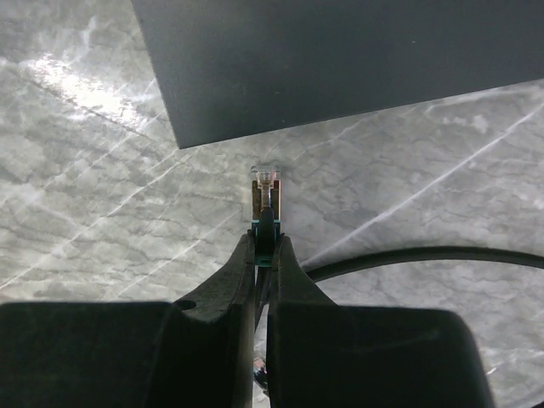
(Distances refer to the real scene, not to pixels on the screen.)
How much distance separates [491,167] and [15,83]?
7.67 inches

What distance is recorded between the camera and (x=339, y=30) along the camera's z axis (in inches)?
3.83

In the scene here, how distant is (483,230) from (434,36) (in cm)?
10.8

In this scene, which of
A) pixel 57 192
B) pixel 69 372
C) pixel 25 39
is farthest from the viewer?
pixel 57 192

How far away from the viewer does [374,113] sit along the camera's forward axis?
135 millimetres

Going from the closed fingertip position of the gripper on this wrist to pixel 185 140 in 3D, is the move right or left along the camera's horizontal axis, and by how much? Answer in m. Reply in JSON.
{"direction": "left", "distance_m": 0.024}

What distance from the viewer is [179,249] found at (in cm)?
15.5

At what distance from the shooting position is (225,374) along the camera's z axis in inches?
2.46

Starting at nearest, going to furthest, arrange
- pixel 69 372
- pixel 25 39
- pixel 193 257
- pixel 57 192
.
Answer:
pixel 69 372, pixel 25 39, pixel 57 192, pixel 193 257

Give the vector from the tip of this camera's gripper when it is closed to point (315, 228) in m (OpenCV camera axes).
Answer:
(0.023, -0.006, 0.007)

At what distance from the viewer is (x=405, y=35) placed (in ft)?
0.327

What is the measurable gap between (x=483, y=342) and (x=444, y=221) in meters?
0.102

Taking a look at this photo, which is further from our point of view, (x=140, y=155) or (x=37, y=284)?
(x=37, y=284)

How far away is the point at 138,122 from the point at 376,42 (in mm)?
89

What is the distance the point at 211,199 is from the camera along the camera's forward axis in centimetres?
14.5

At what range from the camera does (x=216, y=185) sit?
0.467 feet

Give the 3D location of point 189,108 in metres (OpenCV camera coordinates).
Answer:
(-0.028, -0.029, 0.103)

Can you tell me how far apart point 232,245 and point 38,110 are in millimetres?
93

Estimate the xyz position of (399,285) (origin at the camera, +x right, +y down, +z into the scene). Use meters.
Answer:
(0.064, 0.044, 0.178)

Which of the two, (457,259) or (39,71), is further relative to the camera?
(457,259)

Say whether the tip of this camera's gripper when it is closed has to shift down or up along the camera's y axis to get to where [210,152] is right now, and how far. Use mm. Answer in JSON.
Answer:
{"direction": "up", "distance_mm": 39}

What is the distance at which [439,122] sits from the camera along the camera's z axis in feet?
0.455

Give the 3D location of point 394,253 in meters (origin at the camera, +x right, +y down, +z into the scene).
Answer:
(0.058, 0.026, 0.167)

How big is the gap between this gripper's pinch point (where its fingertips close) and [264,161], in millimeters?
37

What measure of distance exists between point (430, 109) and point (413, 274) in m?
0.086

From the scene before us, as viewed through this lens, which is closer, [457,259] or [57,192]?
[57,192]

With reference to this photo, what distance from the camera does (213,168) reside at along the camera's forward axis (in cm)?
13.9
